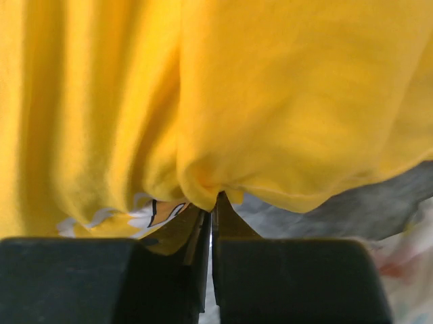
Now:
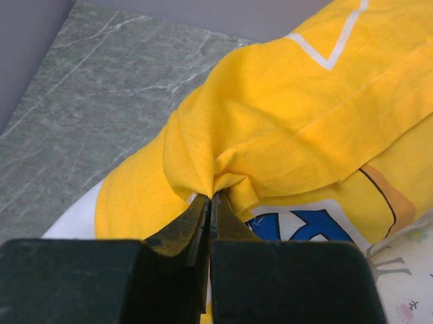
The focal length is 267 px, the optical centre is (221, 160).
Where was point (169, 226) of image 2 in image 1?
on the gripper
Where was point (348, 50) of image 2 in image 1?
out of view
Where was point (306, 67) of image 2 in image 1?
out of view
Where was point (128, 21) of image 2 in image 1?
out of view
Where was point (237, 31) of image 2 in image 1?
out of view
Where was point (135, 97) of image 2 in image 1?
out of view
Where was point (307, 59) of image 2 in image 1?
out of view
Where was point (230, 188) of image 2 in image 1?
moved
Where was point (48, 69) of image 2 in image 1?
out of view
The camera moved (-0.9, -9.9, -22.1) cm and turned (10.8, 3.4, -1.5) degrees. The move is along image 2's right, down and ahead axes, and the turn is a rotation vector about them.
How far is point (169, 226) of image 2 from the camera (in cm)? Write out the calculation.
Same point in image 1: it moves with the camera, so can't triangulate
Depth ≈ 8.7 cm
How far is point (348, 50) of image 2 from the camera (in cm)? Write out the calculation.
Same point in image 1: out of view, so can't triangulate
Depth ≈ 16.5 cm
